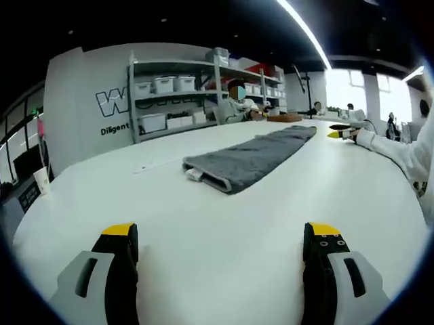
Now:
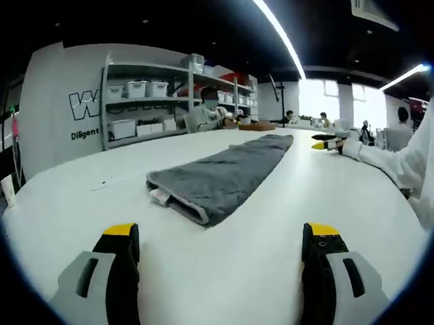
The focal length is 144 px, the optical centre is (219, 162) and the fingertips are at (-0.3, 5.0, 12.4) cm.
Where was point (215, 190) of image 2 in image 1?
[238, 169]
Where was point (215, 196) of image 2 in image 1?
[237, 172]
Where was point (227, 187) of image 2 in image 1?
[248, 167]
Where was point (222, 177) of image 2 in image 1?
[245, 160]
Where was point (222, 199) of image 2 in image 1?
[243, 174]
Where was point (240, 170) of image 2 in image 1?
[261, 155]
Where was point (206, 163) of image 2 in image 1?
[233, 150]
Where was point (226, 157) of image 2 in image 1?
[251, 146]
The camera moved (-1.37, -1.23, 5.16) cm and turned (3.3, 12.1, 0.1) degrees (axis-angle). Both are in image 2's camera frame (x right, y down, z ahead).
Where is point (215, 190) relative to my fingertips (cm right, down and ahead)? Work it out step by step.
Same point in image 1: (238, 169)
Lens distortion: small
Corrected for the turn = (238, 169) rotated by (-3.3, -12.1, -0.1) degrees = (207, 177)
Parallax in y = 177 − 190 = -13 px
Pixels from centre = 177 − 162 = 15 px
Depth = (focal length × move down − pixels from centre × move ahead) / parallax = (144 × (-1.23) − 15 × 5.16) / (-13) = (-177.12 − 77.4) / (-13) = -254.52 / (-13) = 19.6 cm
Right of the camera = (x − centre x) × depth / focal length = (215 − 219) × 19.6 / 144 = -0.5 cm
Down from the camera = (y − centre y) × depth / focal length = (190 − 162) × 19.6 / 144 = 3.8 cm
From the fingertips = (right, down, depth) − fingertips = (-0.5, 3.8, 19.6) − (-0.3, 5.0, 12.4) = (-0.2, -1.2, 7.2) cm
Between the fingers? no
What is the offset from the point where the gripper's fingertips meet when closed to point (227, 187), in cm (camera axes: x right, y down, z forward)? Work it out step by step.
Same point in image 1: (248, 167)
Lens distortion: small
Corrected for the turn = (248, 167) rotated by (-3.3, -12.1, -0.1) degrees = (217, 175)
Parallax in y = 175 − 187 = -12 px
Pixels from centre = 175 − 162 = 13 px
Depth = (focal length × move down − pixels from centre × move ahead) / parallax = (144 × (-1.23) − 13 × 5.16) / (-12) = (-177.12 − 67.08) / (-12) = -244.2 / (-12) = 20.3 cm
Right of the camera = (x − centre x) × depth / focal length = (227 − 219) × 20.3 / 144 = 1.1 cm
Down from the camera = (y − centre y) × depth / focal length = (187 − 162) × 20.3 / 144 = 3.5 cm
From the fingertips = (right, down, depth) − fingertips = (1.1, 3.5, 20.3) − (-0.3, 5.0, 12.4) = (1.4, -1.5, 7.9) cm
Between the fingers? no
